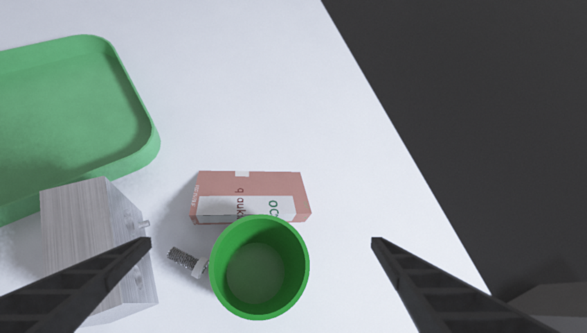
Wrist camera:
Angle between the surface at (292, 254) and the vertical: 6°
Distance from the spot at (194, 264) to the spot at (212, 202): 4.9 centimetres
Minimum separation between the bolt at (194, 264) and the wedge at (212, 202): 2.2 centimetres
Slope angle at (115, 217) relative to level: 90°
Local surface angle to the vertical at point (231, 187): 61°
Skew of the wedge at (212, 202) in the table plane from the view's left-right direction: 4°
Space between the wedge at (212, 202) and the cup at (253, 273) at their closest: 1.0 centimetres
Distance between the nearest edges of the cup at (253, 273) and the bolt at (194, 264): 1.0 centimetres
